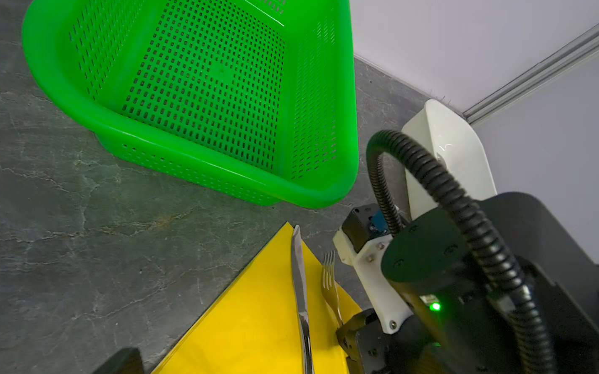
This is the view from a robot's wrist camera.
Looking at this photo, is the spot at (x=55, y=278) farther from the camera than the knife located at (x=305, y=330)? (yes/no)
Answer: no
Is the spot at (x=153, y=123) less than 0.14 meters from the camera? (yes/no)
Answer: no
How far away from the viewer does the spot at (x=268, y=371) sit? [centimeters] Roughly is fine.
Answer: 25
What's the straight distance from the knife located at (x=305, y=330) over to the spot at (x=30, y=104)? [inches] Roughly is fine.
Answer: 13
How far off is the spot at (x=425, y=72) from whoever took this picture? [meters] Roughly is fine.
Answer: 0.68
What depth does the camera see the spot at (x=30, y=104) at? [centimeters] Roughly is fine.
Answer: 23
